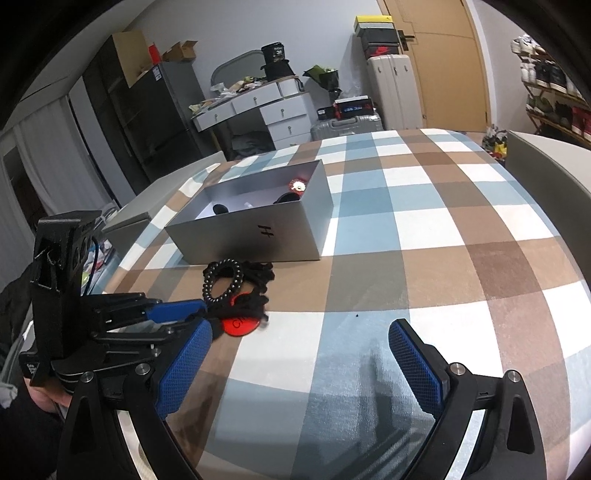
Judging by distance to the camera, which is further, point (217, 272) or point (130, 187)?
point (130, 187)

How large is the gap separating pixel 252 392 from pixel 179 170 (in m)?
0.843

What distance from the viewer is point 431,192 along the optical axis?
0.244m

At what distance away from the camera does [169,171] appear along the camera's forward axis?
6.481ft

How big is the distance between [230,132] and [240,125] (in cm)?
13.4

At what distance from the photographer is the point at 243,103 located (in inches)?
56.11

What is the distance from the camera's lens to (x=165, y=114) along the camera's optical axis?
1.492 m

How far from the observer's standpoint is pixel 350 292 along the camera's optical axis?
6.97 inches

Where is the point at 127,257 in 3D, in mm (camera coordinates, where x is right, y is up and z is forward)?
(-353, -2, 363)

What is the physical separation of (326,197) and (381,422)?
0.715ft

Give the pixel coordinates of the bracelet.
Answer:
(222, 283)

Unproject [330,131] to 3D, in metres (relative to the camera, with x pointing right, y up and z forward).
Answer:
(0.187, 0.802, 1.300)

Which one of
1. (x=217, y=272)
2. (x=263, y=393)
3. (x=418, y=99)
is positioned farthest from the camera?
(x=418, y=99)

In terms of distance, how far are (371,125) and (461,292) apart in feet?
4.561

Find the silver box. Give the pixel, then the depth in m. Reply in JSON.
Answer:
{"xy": [254, 232], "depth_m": 0.210}

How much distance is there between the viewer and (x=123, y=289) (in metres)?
0.298

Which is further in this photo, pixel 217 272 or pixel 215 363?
pixel 217 272

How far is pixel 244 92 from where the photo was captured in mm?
1385

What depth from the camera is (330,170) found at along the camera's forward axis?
37.4 cm

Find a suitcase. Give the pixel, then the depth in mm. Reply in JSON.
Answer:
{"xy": [347, 127], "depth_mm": 1255}
